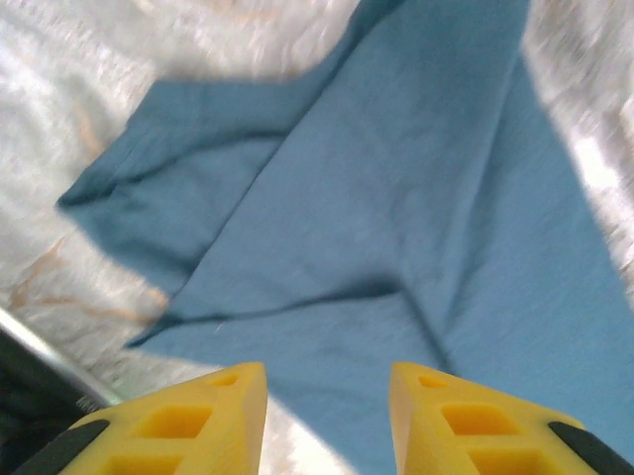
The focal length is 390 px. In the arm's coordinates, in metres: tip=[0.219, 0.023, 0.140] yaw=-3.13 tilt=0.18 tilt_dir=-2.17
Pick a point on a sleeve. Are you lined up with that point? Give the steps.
Sleeve: at (139, 209)
Going straight down, the gripper lands at: (303, 232)
Gap right in the image ≈ -0.084 m
Gap up in the image ≈ 0.018 m
Image right, in the arm's axes = (cos(yaw), sin(yaw)) = (cos(-3.13), sin(-3.13)) = (-1.000, -0.012)
Image up, in the arm's axes = (-sin(yaw), cos(yaw)) = (0.012, -1.000)
Move = gap right · image right + gap up · image up = -0.084 · (-1.000, -0.012) + 0.018 · (0.012, -1.000) = (0.084, -0.017) m
Goal = tip + move = (0.219, 0.023) + (0.084, -0.017) = (0.303, 0.006) m
Length of the move = √(0.084² + (-0.017)²) = 0.086 m
Lined up (within 0.02 m)? 0.086 ≥ 0.02, so no
